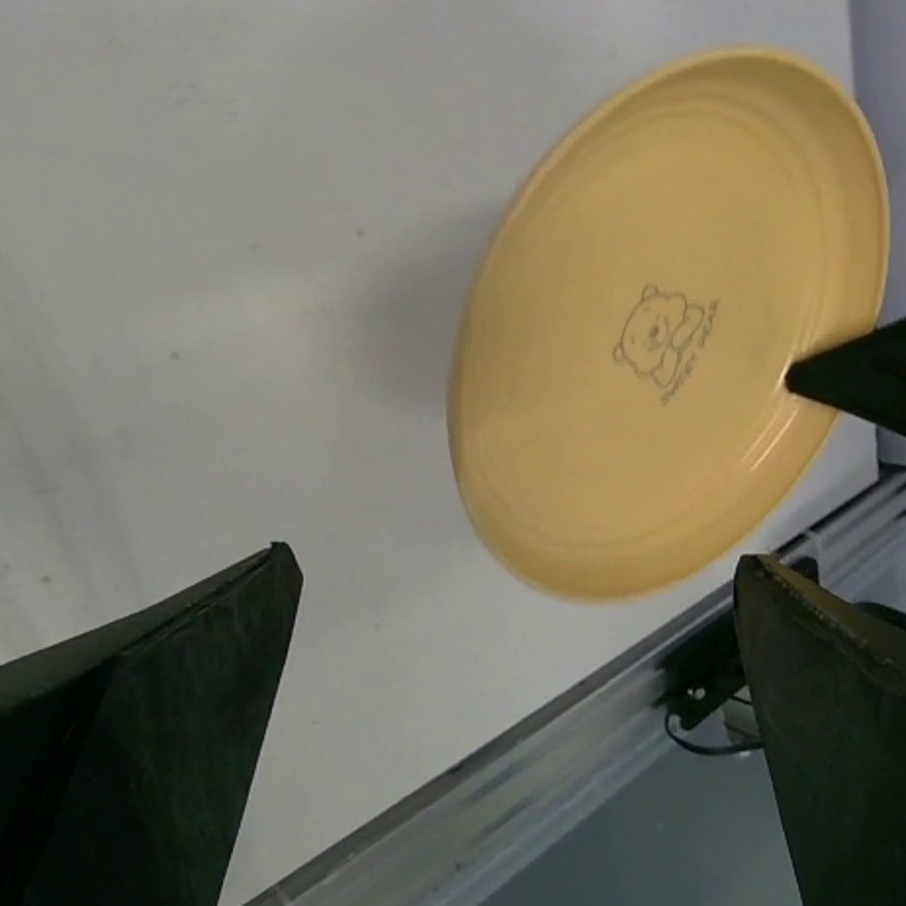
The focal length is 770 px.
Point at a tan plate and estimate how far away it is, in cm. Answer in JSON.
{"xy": [695, 243], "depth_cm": 27.9}
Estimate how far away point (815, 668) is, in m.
0.106
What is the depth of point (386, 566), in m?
0.432
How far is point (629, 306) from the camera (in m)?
0.274
